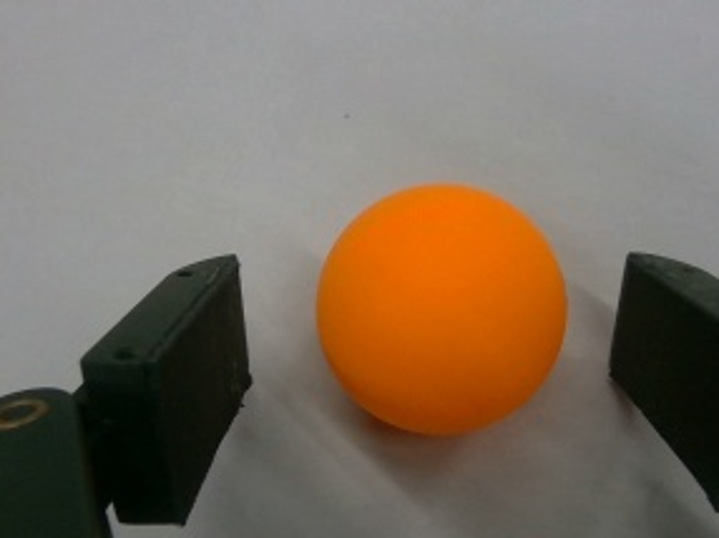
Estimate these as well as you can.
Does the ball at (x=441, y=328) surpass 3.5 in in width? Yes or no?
no

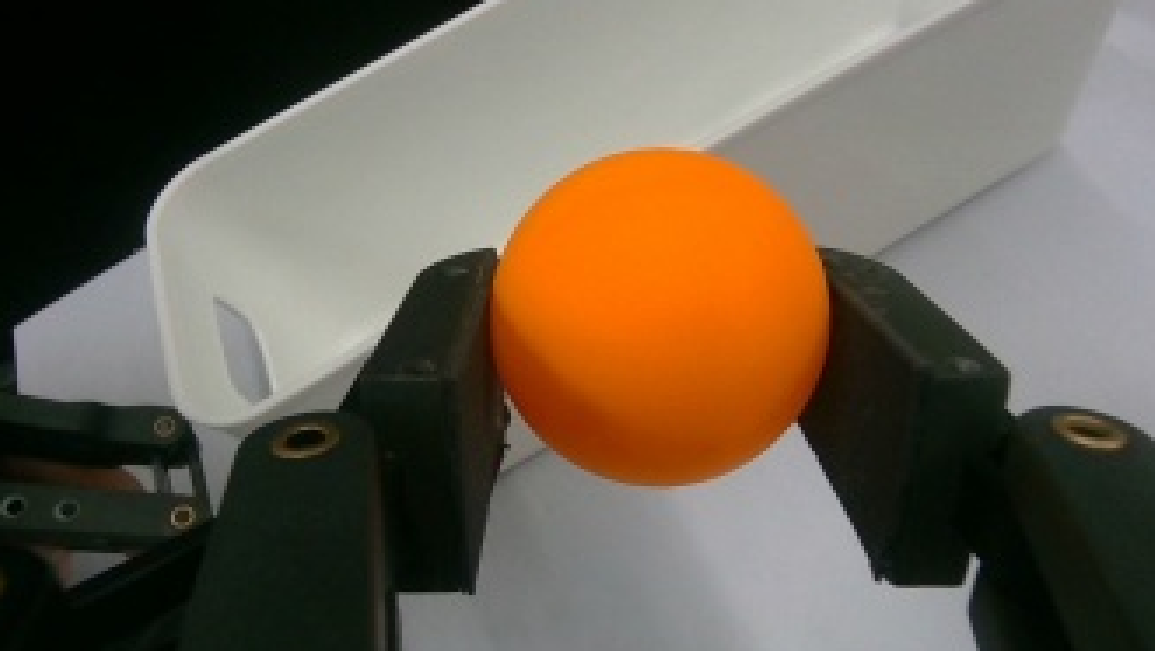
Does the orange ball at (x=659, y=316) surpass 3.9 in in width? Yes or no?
no

